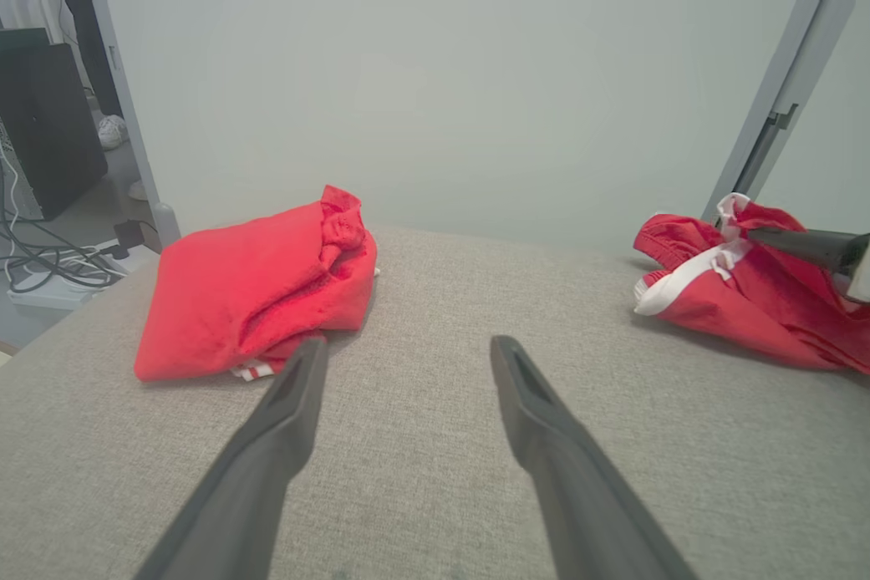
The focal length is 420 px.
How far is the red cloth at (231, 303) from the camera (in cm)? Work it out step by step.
Physical size ≈ 15.1 cm
Endpoints: (143, 334), (376, 253)
Apparent size = √((376 - 143)² + (334 - 253)²) = 247 px
Distance = focal length × physical size / apparent size = 420 × 15.1 / 247 = 25.7 cm
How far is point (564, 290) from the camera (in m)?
0.341
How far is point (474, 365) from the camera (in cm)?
25.7
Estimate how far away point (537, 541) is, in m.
0.175
